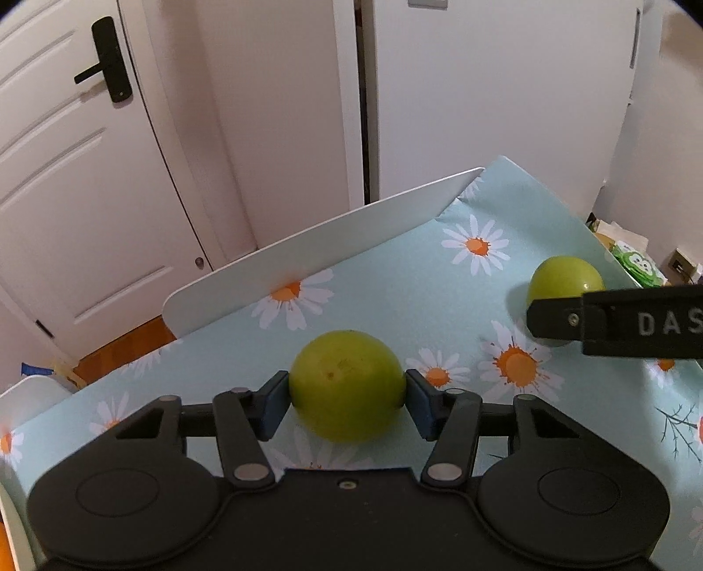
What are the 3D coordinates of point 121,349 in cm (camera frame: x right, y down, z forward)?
(-94.4, 19.2, 112.1)

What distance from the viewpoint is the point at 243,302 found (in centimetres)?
21.3

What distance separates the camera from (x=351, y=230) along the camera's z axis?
0.223 m

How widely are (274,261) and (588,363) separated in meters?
0.218

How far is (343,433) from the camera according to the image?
12.8 centimetres

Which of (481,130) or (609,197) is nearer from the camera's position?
(481,130)

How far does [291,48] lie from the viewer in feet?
0.799

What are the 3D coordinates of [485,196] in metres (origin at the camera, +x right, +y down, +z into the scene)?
(0.111, -0.086, 0.238)

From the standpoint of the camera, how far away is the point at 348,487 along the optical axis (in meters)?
0.058

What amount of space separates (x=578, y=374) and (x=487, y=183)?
0.526 feet

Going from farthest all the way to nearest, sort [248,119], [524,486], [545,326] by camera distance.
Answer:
[248,119]
[545,326]
[524,486]

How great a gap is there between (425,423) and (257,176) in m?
0.683

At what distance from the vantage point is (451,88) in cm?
26.3

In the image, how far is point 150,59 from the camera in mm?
582

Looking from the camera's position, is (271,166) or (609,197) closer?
(271,166)

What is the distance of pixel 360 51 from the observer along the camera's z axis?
0.677ft

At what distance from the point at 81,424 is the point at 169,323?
0.105 meters

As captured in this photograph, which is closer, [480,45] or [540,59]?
[480,45]

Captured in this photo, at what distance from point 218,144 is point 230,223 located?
1.031ft

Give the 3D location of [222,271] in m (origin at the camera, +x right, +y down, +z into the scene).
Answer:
(-0.077, -0.020, 0.191)

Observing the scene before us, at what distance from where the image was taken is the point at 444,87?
10.22 inches

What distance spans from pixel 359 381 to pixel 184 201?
107.0 centimetres

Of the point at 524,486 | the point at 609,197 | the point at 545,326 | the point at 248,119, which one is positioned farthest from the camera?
the point at 609,197
